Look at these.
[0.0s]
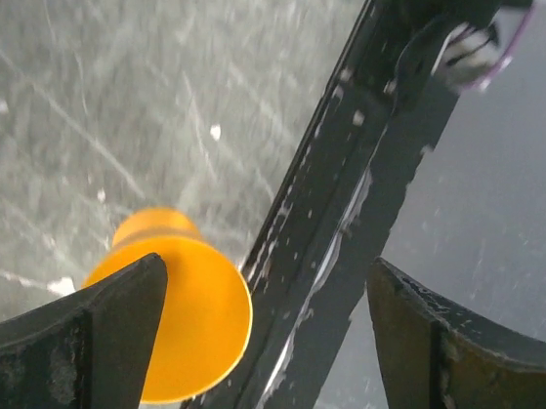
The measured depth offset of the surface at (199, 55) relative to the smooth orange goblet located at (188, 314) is fourteen centimetres.
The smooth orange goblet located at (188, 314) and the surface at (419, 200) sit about twenty-nine centimetres from each other.
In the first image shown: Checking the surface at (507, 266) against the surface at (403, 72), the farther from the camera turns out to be the surface at (507, 266).
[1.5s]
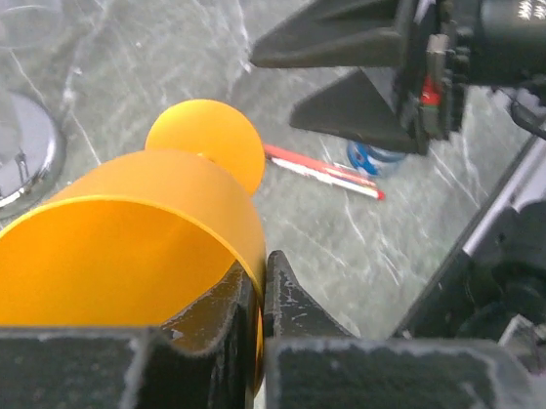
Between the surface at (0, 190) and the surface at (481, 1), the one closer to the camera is the surface at (481, 1).
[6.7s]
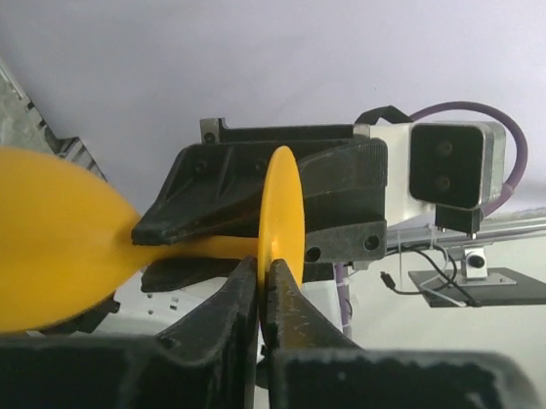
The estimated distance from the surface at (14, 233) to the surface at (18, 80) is fifty-four centimetres.
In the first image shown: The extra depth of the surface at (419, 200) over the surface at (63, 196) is nine centimetres.
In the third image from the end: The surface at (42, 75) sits thirty-two centimetres from the camera.
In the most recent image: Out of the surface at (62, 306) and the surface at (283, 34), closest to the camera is the surface at (62, 306).
